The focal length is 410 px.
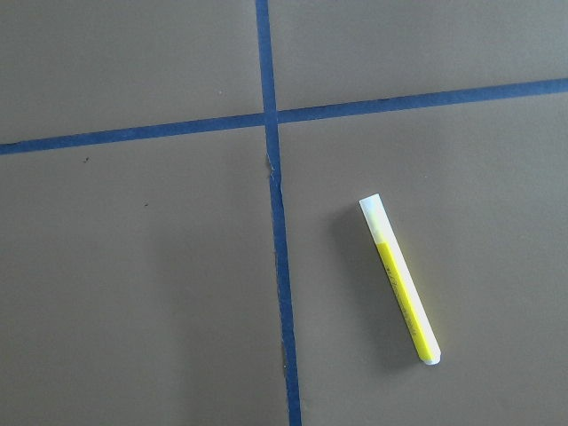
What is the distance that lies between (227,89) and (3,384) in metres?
0.322

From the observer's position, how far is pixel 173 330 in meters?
0.339

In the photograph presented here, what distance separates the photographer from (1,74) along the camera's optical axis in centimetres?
35.5

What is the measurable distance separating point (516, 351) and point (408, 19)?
265mm

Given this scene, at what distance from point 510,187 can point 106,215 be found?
1.056 feet

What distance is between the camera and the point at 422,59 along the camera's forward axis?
0.315m

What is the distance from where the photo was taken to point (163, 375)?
340 millimetres

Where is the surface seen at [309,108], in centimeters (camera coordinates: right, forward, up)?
(1.9, 32.5, 8.2)

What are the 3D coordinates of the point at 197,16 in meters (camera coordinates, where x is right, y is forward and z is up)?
(-0.072, 0.335, 0.159)

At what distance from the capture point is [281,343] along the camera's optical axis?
12.93 inches

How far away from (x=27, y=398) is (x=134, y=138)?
0.798ft

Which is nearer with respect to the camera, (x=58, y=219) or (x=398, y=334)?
(x=398, y=334)

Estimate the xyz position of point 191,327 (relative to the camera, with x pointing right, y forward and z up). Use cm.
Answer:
(-7.7, 33.7, -9.6)

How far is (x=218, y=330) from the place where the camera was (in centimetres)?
33.4

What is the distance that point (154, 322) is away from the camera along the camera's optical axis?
34.1 cm

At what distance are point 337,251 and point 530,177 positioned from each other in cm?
15.4

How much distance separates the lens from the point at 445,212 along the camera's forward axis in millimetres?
314

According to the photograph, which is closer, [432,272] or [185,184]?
[432,272]

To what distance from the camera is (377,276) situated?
0.319 meters

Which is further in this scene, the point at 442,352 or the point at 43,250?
the point at 43,250

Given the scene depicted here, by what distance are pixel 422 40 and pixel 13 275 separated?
39.0 cm
